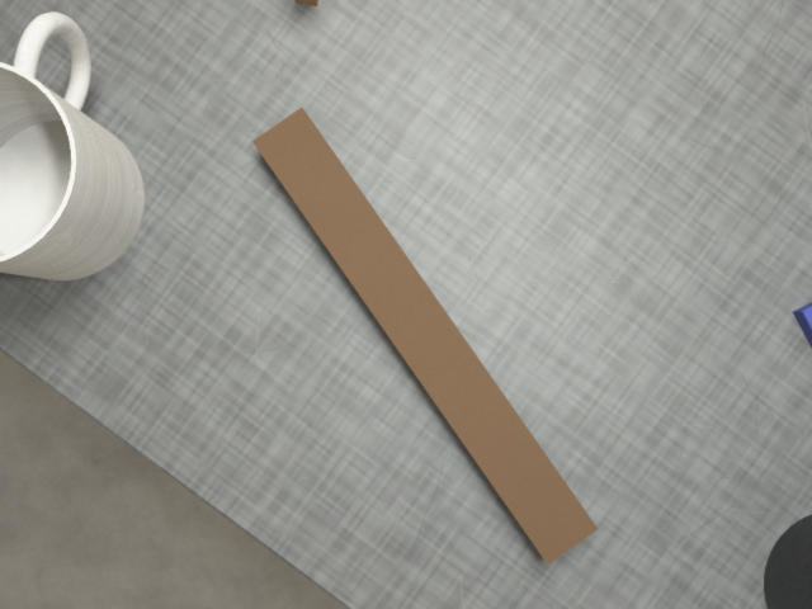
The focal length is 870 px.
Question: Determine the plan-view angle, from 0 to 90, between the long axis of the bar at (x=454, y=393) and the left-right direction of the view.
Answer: 55°

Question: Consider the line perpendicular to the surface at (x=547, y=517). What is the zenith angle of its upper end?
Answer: 0°

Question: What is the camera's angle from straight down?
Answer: 2°

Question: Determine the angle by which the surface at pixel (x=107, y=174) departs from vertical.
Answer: 0°

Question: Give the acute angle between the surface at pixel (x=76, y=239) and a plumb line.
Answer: 0°

